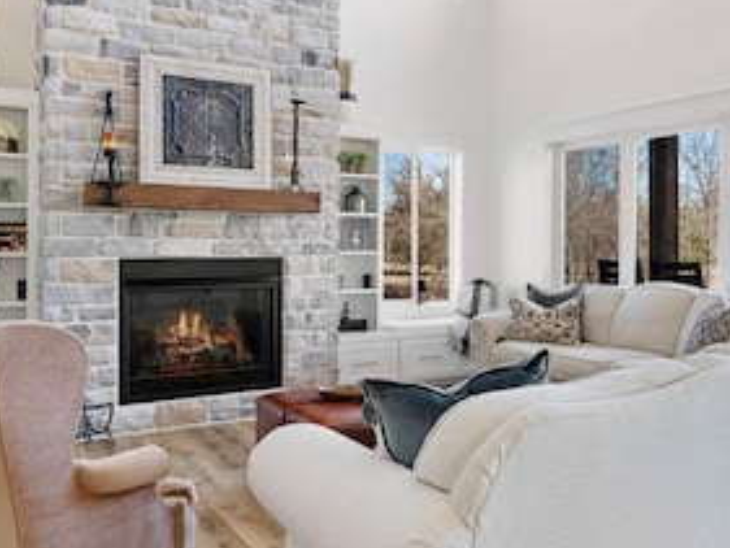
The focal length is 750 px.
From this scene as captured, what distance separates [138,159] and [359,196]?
6.37 ft

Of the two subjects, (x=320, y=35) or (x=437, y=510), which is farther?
(x=320, y=35)

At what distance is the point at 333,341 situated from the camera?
19.1ft

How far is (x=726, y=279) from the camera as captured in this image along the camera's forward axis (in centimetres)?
492

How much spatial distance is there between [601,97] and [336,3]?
7.31 feet

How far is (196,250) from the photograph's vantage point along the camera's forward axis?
17.7 feet

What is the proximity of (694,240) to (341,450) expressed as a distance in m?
4.17

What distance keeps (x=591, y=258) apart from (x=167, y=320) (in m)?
3.40

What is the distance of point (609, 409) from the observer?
61.1 inches

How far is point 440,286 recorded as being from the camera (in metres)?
7.07

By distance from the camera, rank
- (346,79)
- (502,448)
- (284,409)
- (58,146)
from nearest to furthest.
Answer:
(502,448) < (284,409) < (58,146) < (346,79)

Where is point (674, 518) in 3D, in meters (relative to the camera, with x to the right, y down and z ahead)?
(0.72, 0.57, 1.66)

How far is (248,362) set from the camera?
5.65m

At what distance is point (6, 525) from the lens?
6.42 ft

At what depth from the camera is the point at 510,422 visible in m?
1.47

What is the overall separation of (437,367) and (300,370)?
1.38 metres

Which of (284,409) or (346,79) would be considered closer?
(284,409)

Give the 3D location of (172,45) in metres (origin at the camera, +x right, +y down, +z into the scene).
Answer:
(-1.25, -1.56, 5.30)

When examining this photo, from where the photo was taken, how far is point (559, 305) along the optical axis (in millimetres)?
5305

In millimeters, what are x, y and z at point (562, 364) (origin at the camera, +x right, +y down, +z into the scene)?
(1308, 593, 4761)

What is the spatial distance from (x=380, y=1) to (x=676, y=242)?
11.0 ft

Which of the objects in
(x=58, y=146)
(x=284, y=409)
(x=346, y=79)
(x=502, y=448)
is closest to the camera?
(x=502, y=448)

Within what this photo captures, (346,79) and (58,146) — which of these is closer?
(58,146)
